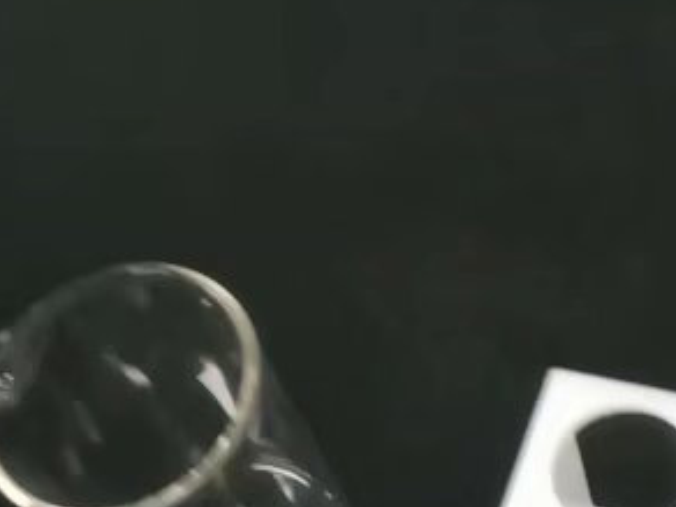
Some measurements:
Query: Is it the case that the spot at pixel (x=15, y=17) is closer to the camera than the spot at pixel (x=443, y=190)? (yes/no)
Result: no
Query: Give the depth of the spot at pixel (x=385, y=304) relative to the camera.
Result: ~43.9 cm
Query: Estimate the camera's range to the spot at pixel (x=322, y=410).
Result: ~42.3 cm
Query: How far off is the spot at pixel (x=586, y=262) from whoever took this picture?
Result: ~42.9 cm
